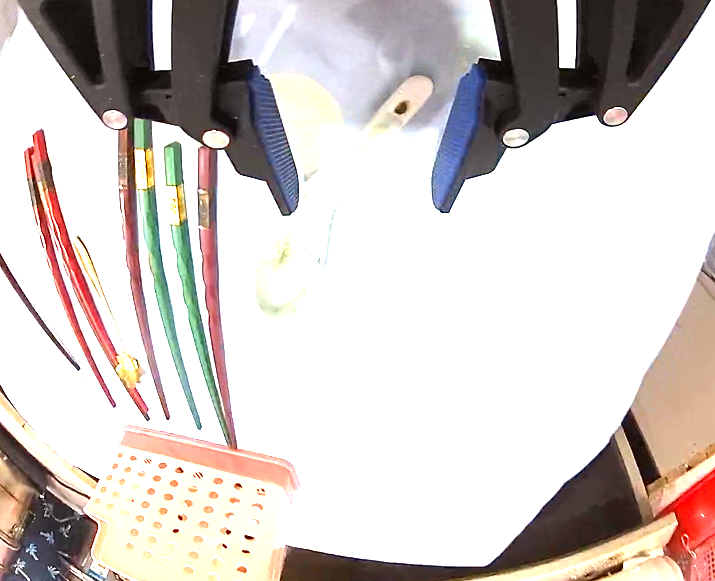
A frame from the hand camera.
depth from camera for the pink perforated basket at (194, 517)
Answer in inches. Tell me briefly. Maybe 8.5 inches.
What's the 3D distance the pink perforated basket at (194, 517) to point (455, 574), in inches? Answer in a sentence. They're about 16.4 inches apart.
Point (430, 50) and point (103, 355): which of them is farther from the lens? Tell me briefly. Point (103, 355), by depth.
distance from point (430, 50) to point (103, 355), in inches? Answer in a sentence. It's about 11.8 inches.
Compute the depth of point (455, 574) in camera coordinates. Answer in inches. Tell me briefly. Looks like 15.5 inches.
